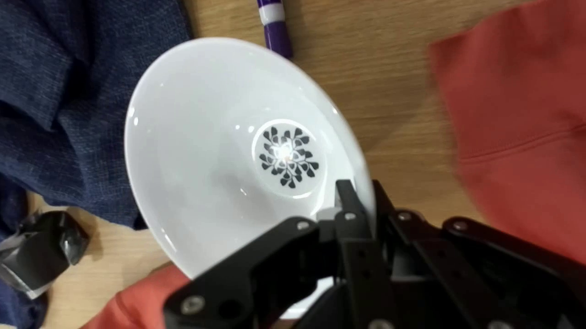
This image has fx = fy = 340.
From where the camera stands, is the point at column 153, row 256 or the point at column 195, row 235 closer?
the point at column 195, row 235
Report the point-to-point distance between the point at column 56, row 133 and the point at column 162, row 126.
16.1 cm
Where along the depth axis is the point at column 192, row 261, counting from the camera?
19.8 cm
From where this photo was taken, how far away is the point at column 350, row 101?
23.1 cm
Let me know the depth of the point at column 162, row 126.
18.9 cm
